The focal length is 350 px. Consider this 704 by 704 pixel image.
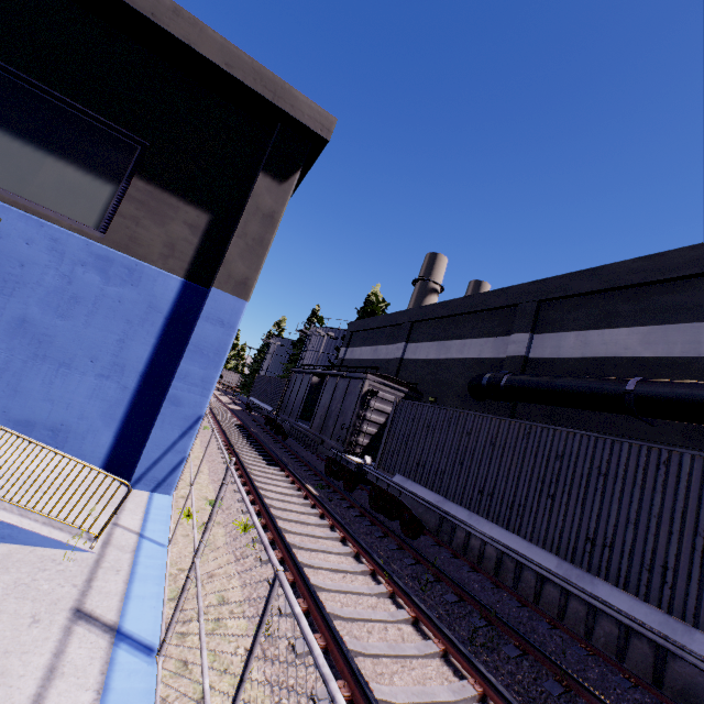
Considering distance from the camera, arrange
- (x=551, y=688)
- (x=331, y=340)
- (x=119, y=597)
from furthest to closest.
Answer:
(x=331, y=340)
(x=551, y=688)
(x=119, y=597)

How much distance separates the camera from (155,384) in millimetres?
8664

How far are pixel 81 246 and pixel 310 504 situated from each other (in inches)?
358

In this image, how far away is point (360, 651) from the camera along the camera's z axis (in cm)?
478

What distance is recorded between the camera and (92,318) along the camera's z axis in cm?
814

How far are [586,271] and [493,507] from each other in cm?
1009

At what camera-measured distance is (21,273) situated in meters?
7.61

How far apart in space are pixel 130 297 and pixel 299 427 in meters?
12.4

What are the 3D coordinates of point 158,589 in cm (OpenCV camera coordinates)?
(-268, 330, 489)

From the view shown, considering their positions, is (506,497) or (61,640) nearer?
(61,640)

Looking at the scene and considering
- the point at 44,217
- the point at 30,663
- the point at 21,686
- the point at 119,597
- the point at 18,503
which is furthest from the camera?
the point at 44,217

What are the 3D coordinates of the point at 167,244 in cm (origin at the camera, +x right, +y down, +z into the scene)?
(-463, -269, 884)

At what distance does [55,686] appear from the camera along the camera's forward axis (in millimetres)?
3139

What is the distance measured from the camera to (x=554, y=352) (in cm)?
1345

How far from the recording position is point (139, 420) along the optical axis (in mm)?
8500

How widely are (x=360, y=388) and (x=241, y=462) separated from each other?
17.8 ft

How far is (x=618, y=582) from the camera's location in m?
5.65

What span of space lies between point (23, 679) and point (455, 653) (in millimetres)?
5247

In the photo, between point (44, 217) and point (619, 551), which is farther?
point (44, 217)

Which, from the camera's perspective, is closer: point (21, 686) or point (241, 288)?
point (21, 686)

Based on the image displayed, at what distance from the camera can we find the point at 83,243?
26.5 ft

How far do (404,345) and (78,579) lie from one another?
19.6 meters

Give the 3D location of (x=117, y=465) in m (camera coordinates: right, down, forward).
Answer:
(-5.53, 2.68, 8.28)
